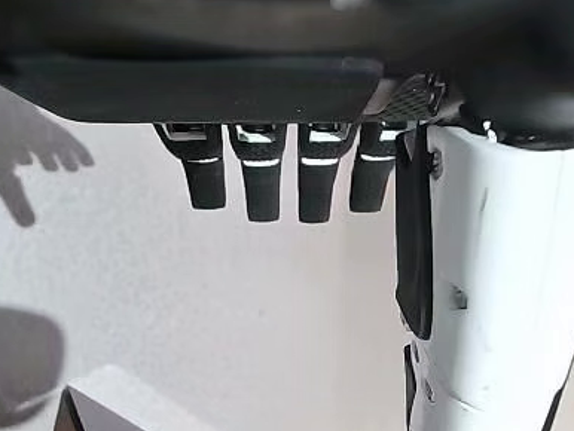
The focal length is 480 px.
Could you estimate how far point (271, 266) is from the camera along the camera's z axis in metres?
0.823

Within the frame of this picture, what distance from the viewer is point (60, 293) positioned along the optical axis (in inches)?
24.08

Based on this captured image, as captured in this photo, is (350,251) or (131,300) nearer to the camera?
(131,300)

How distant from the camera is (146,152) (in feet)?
2.208

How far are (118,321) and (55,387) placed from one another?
0.362 feet

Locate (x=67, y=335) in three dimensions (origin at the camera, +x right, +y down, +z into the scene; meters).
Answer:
(-0.285, 0.157, 0.619)

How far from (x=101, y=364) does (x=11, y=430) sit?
126 mm

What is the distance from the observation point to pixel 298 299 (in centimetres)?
86.3

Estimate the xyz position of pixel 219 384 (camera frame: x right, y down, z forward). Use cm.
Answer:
(-11.1, 27.8, 76.9)

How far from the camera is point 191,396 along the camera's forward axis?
73.8cm

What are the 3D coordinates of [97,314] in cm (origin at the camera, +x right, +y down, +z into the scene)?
(-25.5, 13.4, 64.3)

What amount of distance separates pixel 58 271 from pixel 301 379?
0.476m

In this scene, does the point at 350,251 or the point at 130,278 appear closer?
the point at 130,278

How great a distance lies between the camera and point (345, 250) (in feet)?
3.041

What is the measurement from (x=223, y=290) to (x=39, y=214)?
0.291 m

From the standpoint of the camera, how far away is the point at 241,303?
78.9 cm

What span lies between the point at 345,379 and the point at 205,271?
1.317 ft

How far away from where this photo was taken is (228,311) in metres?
0.773

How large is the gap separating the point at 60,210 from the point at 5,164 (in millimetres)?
78

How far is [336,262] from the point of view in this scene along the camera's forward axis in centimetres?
91.6
